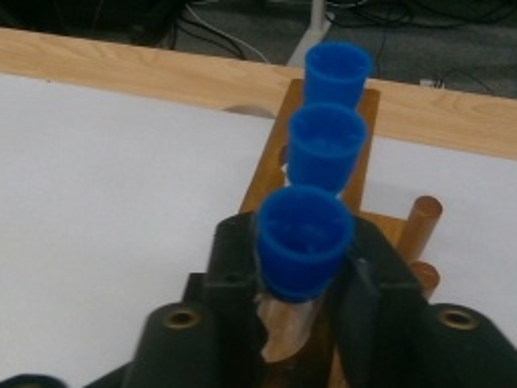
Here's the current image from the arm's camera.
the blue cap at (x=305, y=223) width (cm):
1.5
